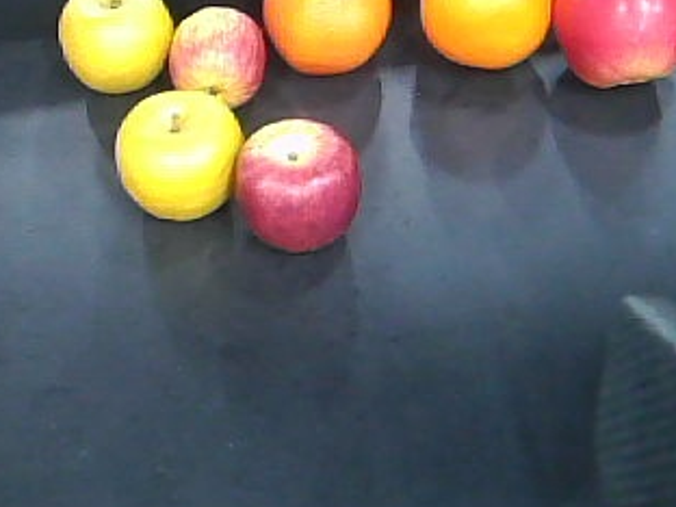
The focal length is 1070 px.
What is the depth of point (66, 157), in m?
0.731
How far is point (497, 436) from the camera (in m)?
0.566
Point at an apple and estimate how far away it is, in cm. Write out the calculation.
Position in the image: (295, 167)
Edge pixels: (299, 120), (299, 252)
Size in pixels = 252 - 120 = 132 px
Physical size ~ 7.9 cm
Depth = focal length * physical size / size in pixels = 1070 * 7.9 / 132 = 64.0 cm
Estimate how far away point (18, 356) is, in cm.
61.3
